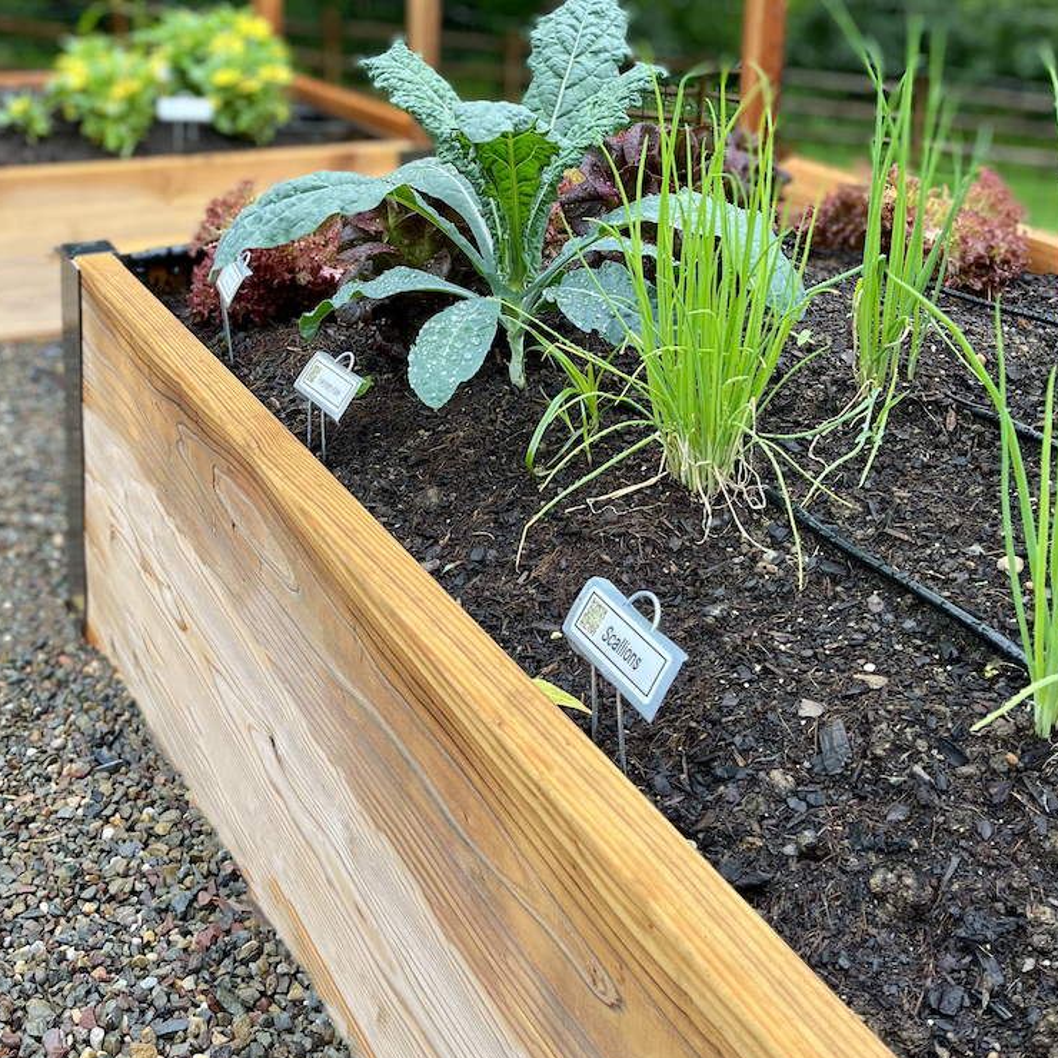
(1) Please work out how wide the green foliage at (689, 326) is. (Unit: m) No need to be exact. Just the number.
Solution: 0.2
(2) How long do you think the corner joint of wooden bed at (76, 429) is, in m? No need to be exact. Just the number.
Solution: 0.4
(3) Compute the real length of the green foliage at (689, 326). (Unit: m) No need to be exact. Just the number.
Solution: 0.3
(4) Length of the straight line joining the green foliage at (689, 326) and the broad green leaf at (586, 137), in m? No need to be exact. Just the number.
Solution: 0.3
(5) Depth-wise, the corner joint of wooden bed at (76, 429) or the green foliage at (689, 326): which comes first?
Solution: green foliage
